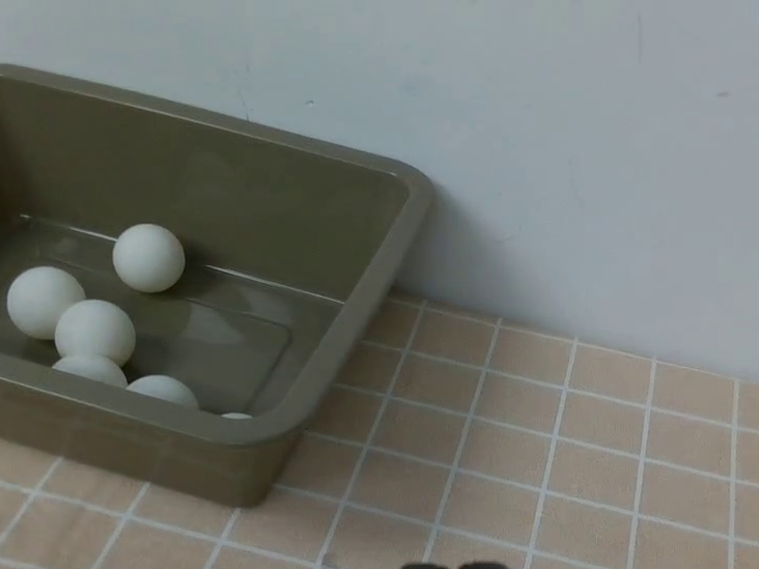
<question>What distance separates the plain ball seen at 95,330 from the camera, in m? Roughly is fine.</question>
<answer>About 0.50 m</answer>
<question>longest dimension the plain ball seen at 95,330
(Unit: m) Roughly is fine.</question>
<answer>About 0.04 m</answer>
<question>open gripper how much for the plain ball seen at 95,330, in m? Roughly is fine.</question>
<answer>About 0.03 m</answer>
